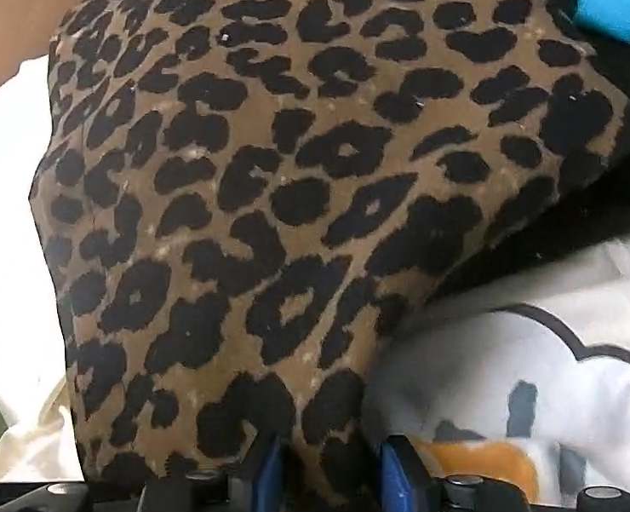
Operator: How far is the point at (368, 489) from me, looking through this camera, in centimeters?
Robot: 15.7 centimeters.
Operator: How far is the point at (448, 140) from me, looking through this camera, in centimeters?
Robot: 18.2 centimeters.
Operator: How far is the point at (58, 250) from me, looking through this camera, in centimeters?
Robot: 21.8 centimeters.
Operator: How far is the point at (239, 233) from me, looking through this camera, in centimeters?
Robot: 18.9 centimeters.
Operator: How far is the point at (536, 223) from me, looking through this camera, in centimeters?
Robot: 18.6 centimeters.
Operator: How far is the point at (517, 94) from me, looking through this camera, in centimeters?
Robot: 18.4 centimeters.
